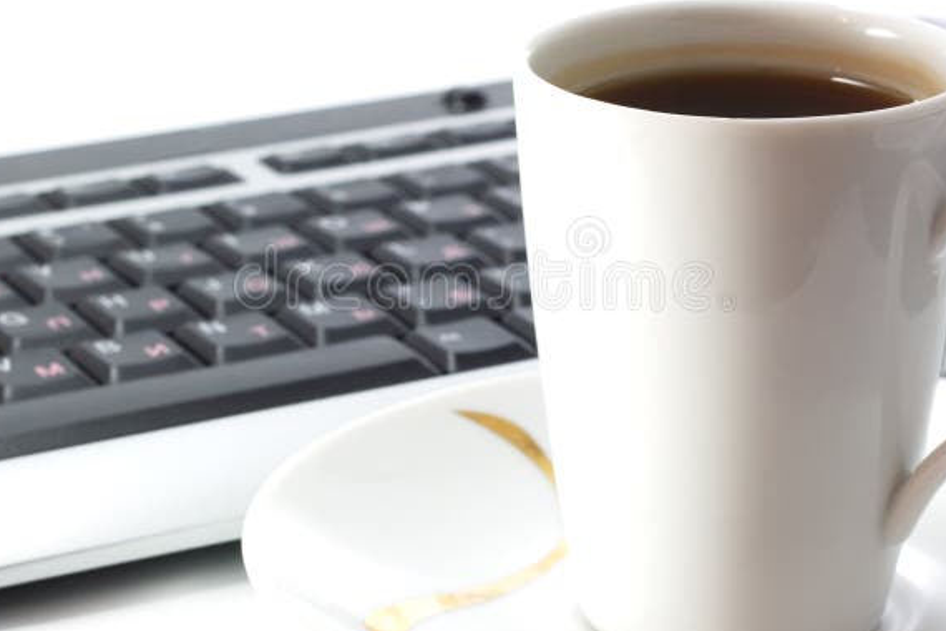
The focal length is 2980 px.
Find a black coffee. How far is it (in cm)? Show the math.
Position in the image: (747, 93)
Endpoints: (585, 90), (910, 97)
Size in the image = sqrt((910 - 585)^2 + (97 - 90)^2) = 325 px
True size: about 6.0 cm
Depth = focal length * true size / size in the image = 2980 * 6.0 / 325 = 55.0 cm
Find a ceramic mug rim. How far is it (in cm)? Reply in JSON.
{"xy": [777, 12], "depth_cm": 55.7}
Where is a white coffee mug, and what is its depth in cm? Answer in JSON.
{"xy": [759, 321], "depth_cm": 50.6}
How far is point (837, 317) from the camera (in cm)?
50.9
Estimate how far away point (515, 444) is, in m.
0.587
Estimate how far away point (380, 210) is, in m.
0.693
